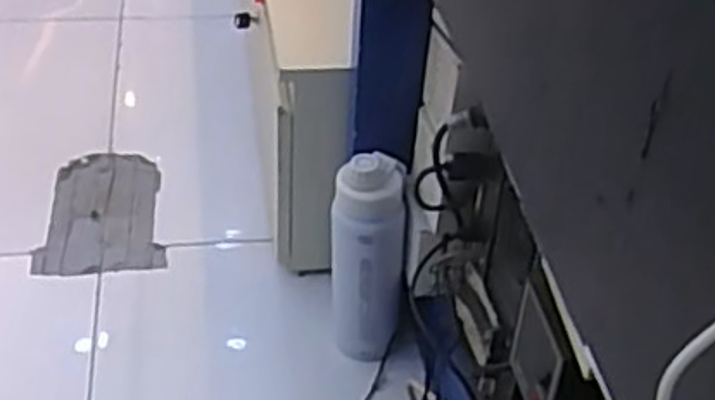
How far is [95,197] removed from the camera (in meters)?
1.354

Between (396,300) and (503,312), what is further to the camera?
(396,300)

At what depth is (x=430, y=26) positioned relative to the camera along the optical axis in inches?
37.42

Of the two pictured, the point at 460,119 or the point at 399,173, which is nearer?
the point at 460,119

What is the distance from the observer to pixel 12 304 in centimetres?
125.7

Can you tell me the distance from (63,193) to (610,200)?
111.2 cm

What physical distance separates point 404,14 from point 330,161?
9.52 inches

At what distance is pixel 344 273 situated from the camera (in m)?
1.094

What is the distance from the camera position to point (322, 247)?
1.241 meters

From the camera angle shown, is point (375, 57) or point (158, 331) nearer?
point (375, 57)

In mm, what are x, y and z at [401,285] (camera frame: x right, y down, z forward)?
(48, 94, 1078)

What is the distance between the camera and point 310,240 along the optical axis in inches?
48.76

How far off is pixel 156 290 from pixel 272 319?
0.156 m

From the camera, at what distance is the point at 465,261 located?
1002mm

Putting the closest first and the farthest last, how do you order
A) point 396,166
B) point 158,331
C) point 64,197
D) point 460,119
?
point 460,119 → point 396,166 → point 158,331 → point 64,197

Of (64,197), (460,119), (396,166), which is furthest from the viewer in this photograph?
(64,197)

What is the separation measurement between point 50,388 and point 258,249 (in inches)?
12.57

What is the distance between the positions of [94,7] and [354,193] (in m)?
0.990

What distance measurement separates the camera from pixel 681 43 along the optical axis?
1.082 feet

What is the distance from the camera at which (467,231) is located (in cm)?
97.1

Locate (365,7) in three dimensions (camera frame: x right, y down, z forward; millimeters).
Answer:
(8, -200, 1019)

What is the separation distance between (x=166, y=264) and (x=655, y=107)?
3.274 ft

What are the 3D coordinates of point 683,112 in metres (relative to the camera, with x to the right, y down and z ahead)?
(0.107, -0.029, 0.323)
